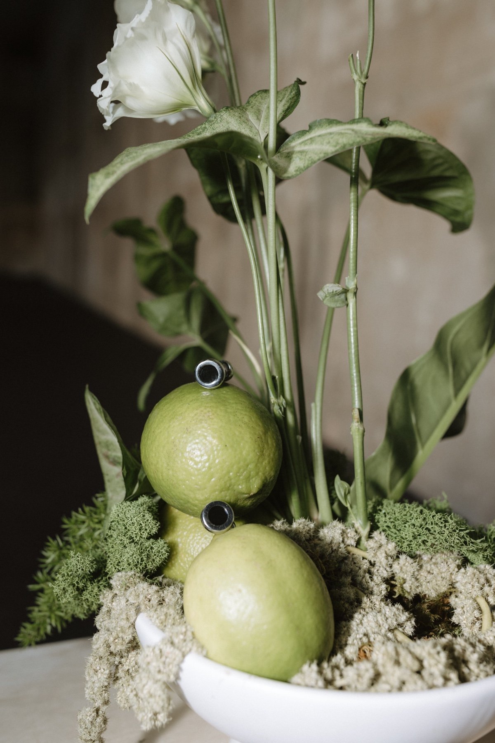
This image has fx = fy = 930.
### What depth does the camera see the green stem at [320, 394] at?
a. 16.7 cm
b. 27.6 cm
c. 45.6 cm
c. 45.6 cm

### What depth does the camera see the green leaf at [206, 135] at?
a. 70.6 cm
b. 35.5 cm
b. 35.5 cm

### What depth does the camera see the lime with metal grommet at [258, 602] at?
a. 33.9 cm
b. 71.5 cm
a. 33.9 cm

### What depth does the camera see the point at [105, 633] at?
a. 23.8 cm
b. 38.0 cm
b. 38.0 cm

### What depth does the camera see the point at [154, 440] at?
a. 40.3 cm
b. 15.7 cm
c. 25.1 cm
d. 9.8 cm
a. 40.3 cm

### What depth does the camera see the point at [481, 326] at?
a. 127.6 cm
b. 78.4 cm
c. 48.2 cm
c. 48.2 cm

